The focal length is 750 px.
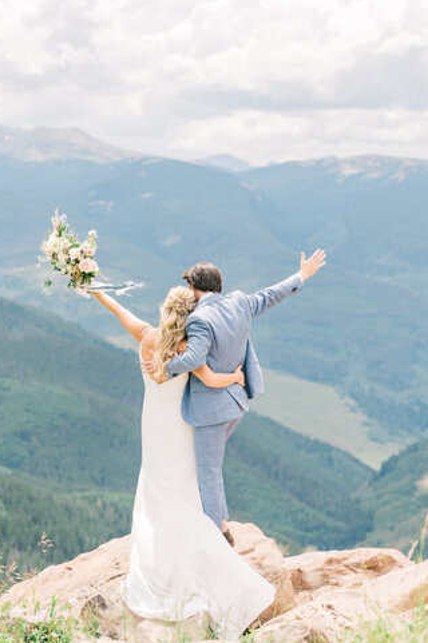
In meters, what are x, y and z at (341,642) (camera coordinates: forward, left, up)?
(5.87, -0.99, -2.50)

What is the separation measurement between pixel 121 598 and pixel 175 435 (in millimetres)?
1865

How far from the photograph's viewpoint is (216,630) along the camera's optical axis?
741 cm

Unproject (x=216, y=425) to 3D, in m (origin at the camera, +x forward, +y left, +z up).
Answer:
(8.05, -0.02, -1.11)

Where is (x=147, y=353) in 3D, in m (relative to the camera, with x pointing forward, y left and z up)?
(8.18, 0.72, -0.35)

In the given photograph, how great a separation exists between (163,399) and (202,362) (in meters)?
0.92

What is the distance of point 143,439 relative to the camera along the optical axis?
823cm

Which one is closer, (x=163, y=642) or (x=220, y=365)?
(x=163, y=642)

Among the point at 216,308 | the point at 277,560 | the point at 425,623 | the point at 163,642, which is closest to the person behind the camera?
the point at 425,623

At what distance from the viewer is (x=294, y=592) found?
9939 mm

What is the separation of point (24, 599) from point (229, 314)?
156 inches

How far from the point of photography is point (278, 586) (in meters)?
8.60

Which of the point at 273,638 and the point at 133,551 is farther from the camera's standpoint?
the point at 133,551

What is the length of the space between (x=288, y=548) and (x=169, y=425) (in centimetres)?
363

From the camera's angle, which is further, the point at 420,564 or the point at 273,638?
the point at 420,564

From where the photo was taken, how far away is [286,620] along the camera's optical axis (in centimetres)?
656

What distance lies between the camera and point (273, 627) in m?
6.47

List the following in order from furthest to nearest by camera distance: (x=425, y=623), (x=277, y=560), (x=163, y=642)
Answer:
(x=277, y=560) > (x=163, y=642) > (x=425, y=623)

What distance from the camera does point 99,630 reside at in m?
8.04

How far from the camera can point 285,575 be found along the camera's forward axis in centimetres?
882

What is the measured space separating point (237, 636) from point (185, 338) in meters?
3.00

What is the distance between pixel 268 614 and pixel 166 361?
2.91m

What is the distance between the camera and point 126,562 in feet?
35.1
